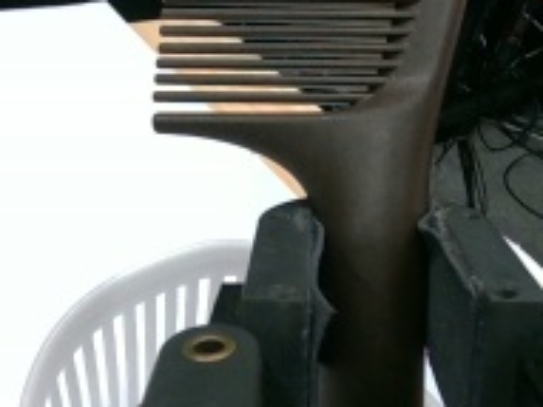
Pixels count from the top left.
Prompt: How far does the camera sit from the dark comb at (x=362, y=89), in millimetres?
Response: around 81 millimetres

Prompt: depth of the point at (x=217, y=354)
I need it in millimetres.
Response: around 67 millimetres

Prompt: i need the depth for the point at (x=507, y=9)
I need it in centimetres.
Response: around 161.5 centimetres

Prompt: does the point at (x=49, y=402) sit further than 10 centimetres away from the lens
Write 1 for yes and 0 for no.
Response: 1

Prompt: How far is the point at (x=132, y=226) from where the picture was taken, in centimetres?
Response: around 31.1 centimetres

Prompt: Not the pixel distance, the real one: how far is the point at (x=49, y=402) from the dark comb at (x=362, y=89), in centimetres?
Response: around 10.9 centimetres

